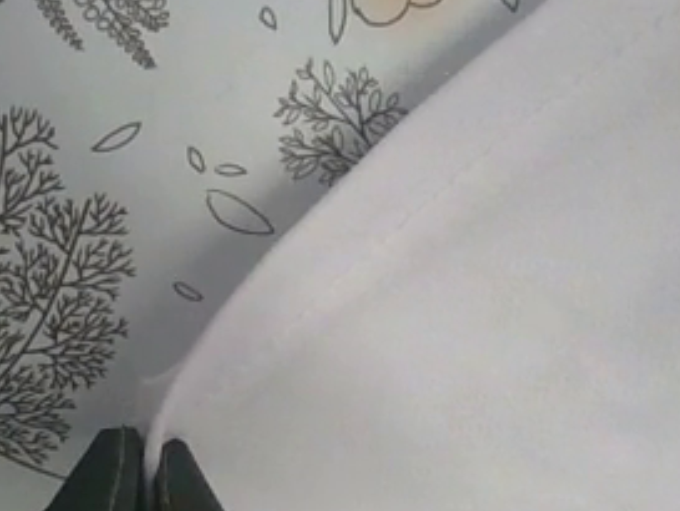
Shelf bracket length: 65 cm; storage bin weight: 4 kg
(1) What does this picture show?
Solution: A dark gripper is holding the edge of a plain white cloth over a pale surface printed with dark plant drawings.
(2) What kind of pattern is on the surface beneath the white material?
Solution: Dark line drawings of plants and leaves
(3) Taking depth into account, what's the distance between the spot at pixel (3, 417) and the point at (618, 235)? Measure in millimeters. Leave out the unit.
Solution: 98
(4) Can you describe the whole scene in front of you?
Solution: Plain white fabric with a line of stitching along its edge fills the right and lower part of the view. Its edge runs down between your two dark gripper fingers at the bottom. Behind it is a pale grey surface decorated with branching plants and loose leaves, with a soft shadow along the fabric.
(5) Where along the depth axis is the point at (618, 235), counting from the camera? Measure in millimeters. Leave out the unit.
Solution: 156
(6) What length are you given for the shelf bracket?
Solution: 65 cm
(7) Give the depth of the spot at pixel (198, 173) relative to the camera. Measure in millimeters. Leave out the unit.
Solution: 142
